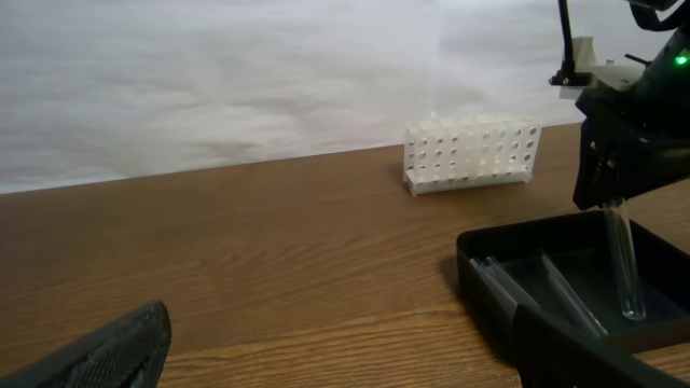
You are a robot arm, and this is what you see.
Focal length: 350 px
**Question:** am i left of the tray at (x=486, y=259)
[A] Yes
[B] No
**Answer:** [A]

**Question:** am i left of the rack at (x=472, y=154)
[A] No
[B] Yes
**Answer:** [B]

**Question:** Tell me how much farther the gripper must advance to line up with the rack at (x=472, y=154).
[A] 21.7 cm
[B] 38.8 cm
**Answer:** [B]

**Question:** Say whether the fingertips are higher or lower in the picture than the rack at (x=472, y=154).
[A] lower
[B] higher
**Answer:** [A]

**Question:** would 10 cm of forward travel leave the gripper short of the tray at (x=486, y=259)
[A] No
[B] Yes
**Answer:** [B]

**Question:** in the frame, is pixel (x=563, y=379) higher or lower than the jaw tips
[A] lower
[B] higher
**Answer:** [A]

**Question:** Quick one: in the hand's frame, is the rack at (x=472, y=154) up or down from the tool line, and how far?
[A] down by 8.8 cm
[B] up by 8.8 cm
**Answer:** [A]

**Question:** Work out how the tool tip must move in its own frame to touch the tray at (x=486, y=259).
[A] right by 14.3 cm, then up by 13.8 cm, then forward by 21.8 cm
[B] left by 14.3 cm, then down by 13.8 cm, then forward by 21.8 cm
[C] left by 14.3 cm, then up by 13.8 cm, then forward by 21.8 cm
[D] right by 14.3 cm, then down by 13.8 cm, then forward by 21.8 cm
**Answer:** [D]

